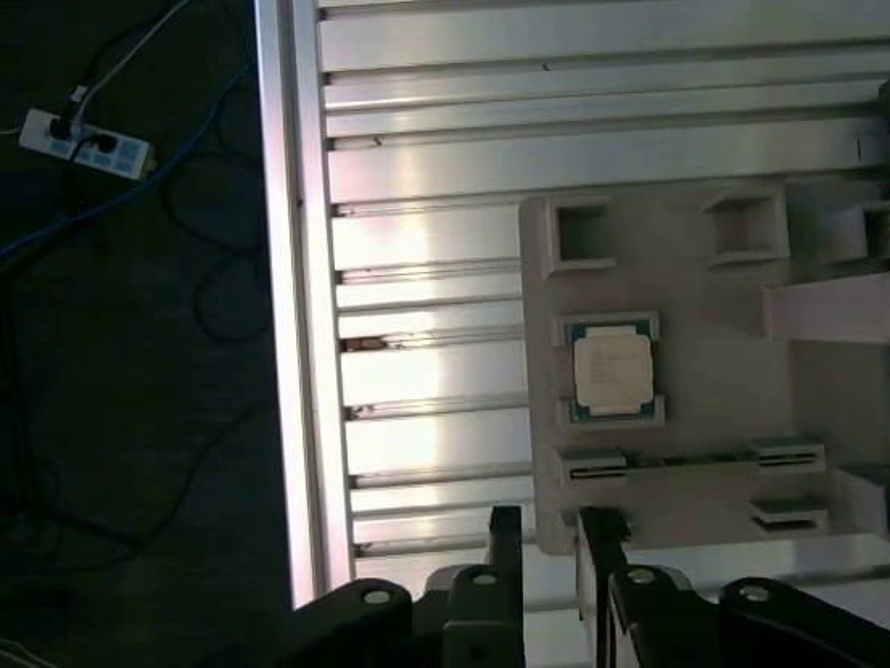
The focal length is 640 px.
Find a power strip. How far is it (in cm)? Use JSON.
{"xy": [131, 160], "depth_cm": 117.7}
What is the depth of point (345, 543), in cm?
36.6
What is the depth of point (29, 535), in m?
1.157
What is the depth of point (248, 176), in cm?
119.5
